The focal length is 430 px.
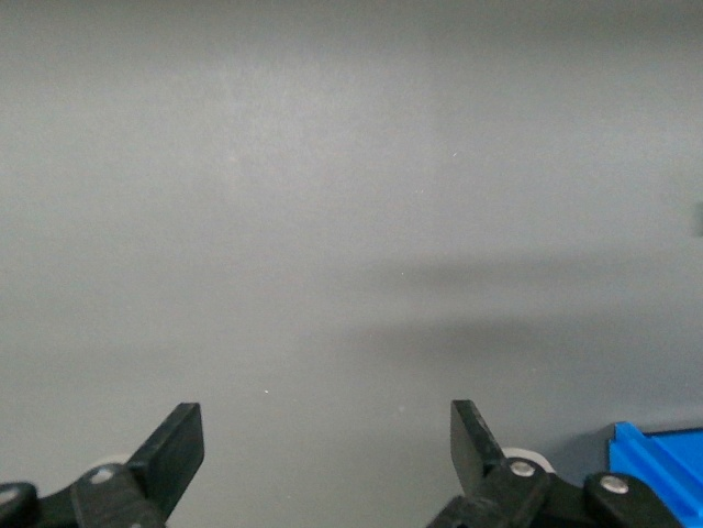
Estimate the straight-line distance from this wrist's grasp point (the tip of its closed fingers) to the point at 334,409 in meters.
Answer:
0.351

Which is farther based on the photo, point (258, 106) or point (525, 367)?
point (525, 367)

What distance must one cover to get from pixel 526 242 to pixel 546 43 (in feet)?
0.651

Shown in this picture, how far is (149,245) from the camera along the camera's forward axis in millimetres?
469

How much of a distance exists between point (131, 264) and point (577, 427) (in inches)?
21.42

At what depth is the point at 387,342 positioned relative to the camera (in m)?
0.481

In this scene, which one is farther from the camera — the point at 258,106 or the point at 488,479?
the point at 258,106

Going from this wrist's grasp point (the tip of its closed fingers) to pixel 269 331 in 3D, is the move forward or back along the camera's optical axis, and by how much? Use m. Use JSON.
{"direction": "forward", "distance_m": 0.320}

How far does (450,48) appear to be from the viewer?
1.383 feet

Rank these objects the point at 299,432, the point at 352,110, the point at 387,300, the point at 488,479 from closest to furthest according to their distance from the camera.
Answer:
the point at 488,479
the point at 352,110
the point at 387,300
the point at 299,432

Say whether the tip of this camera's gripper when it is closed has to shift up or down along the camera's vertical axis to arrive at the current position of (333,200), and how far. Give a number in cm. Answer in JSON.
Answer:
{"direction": "up", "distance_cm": 13.4}

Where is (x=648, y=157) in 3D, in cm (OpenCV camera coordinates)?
(30.3, -11.4, 43.5)

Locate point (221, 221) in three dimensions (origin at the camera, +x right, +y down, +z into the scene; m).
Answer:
(-0.145, -0.051, 0.462)

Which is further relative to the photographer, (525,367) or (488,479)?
(525,367)

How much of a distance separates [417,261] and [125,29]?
1.257 feet

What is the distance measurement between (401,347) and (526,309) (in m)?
0.144

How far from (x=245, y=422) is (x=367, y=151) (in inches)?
13.54

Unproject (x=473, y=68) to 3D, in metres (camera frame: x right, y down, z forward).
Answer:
(0.119, -0.200, 0.424)

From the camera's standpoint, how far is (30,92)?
0.443 m

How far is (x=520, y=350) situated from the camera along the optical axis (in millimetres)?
478

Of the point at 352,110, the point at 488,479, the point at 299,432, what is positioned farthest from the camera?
the point at 299,432

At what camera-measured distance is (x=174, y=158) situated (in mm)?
451

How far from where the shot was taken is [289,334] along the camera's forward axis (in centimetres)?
48.4

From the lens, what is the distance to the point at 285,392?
0.497 meters

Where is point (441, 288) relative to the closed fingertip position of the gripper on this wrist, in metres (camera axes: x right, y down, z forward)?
(0.105, -0.040, 0.303)

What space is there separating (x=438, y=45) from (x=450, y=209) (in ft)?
0.535

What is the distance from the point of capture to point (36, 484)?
531 millimetres
